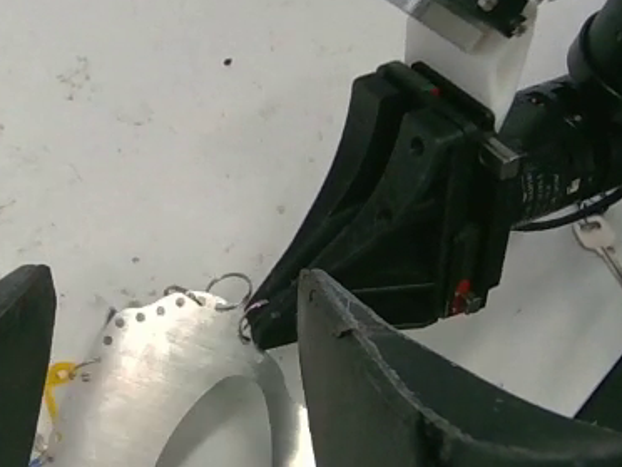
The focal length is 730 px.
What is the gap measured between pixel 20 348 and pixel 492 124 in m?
0.206

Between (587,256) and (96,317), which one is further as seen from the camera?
(587,256)

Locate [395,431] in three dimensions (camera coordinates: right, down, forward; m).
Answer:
(0.008, 0.020, 0.078)

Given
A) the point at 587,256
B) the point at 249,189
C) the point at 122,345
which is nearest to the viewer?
the point at 122,345

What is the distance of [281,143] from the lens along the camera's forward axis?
1.532ft

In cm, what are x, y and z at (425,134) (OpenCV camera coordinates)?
(4.0, -3.6, 27.1)

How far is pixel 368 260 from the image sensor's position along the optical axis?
30.0 cm

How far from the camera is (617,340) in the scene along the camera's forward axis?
455 millimetres

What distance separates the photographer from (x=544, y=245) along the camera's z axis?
47.6cm

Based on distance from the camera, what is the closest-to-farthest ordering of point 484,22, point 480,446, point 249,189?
point 480,446 < point 484,22 < point 249,189

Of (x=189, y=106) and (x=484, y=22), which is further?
(x=189, y=106)

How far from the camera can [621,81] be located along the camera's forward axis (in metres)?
0.299

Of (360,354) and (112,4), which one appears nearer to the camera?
(360,354)

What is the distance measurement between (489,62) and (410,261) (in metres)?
0.085

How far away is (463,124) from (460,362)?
0.188m

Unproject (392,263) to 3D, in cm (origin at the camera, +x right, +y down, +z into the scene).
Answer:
(3.2, 1.2, 30.6)

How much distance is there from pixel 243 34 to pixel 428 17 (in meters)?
0.272

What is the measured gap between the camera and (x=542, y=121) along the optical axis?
31.2 centimetres

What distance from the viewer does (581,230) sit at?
488 millimetres

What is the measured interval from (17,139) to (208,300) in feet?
0.565

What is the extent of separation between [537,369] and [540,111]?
0.175 metres

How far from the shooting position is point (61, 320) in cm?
37.3

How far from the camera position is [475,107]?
278mm
